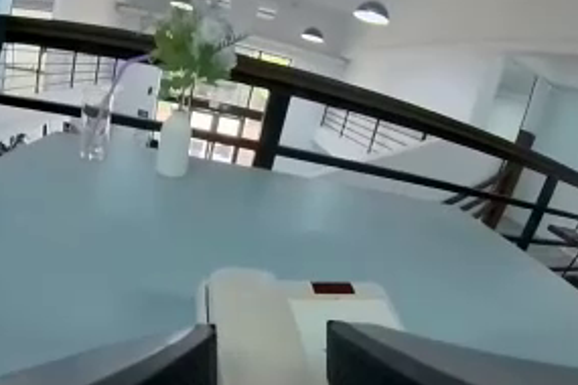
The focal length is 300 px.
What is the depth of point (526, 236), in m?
1.233
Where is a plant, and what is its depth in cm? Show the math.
Pixel: (195, 55)
Endpoints: (163, 22), (216, 81)
Span in pixels = √((216 - 163)² + (81 - 22)²) = 79 px
True span ≈ 13.9 cm
Distance = focal length × true span / span in pixels = 300 × 13.9 / 79 = 52.8 cm
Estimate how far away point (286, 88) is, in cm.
80.6
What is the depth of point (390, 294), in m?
0.373
